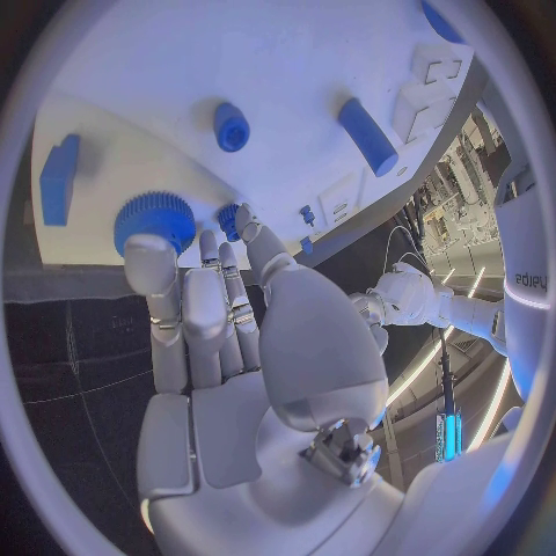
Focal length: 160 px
Prompt: Note to self: check how much farther point (393,361) is from the camera than the smaller blue gear at (231,218). Answer in centimeters. Leave out the unit.
Response: 93.1

Prompt: Guess how far the ridged blue gear at (154,218) is from the lens. Answer in centimeters. Leave out the unit.
Response: 7.7

Prompt: What is the Euclidean distance between the smaller blue gear at (231,218) and point (309,182), in centimeters? Leave out the unit.
Response: 8.4

Prompt: Is point (321,141) more than 20 cm from where the picture was taken? (Y/N)
Response: N.

Prompt: Less than 7 cm from the camera: is that where point (312,170) is? (Y/N)
Response: N.

Prompt: Which is more close to camera, point (309,182) or point (402,342)?
Response: point (309,182)

